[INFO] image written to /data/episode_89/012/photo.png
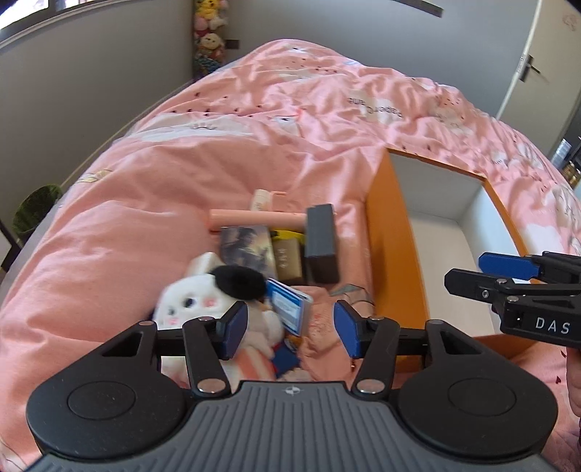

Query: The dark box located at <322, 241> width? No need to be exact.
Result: 4 cm
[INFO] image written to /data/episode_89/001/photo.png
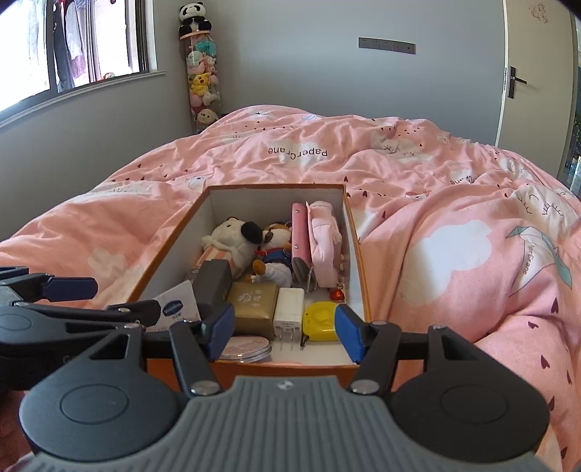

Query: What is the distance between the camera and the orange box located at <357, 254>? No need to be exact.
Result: 28 cm
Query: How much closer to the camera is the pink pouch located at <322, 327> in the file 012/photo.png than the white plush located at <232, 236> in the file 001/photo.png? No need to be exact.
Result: 5 cm
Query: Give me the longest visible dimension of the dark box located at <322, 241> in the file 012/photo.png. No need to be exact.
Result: 10 cm
